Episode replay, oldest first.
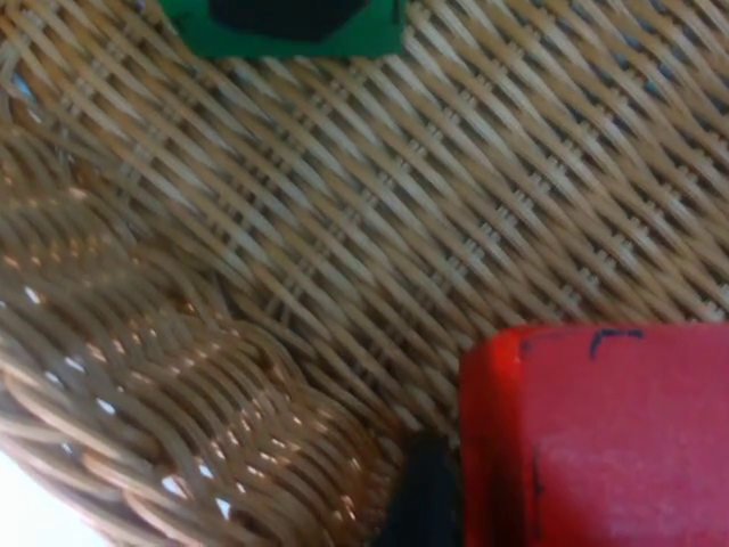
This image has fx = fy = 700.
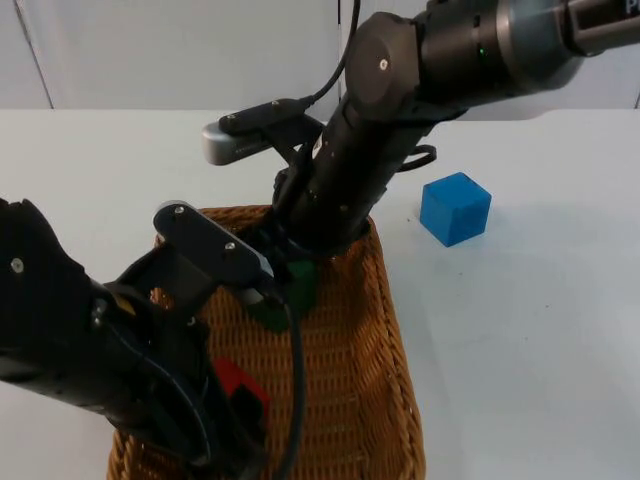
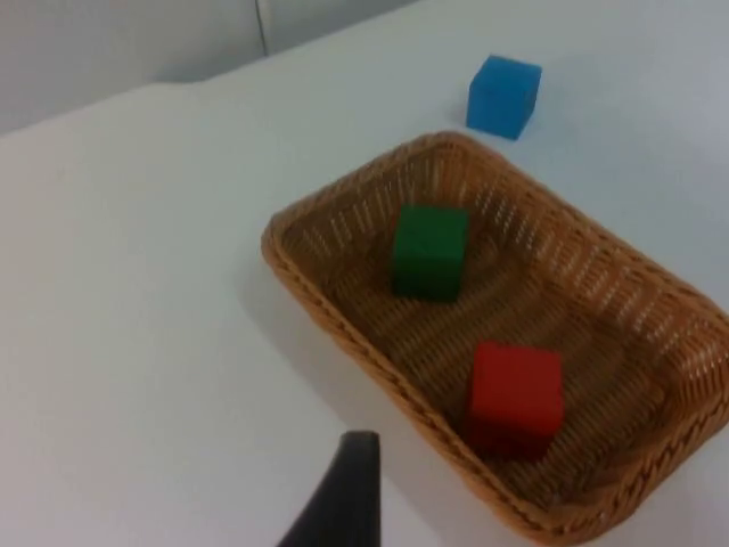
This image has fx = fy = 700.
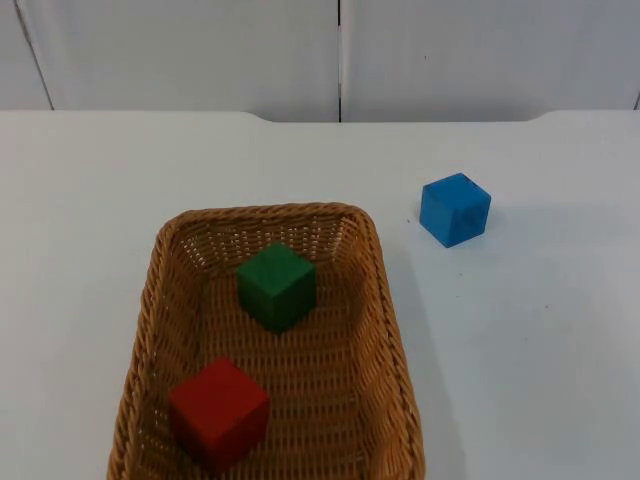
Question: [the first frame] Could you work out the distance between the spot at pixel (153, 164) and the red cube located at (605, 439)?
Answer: Roughly 11.9cm.

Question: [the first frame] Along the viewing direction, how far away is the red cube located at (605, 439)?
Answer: Its depth is about 10.4cm.

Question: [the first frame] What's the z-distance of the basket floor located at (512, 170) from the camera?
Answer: The camera is 16.3cm from the basket floor located at (512, 170).

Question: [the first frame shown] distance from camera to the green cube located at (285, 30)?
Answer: 12.6cm or so.

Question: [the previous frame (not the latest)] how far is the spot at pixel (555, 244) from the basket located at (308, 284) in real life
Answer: 18.2cm or so.

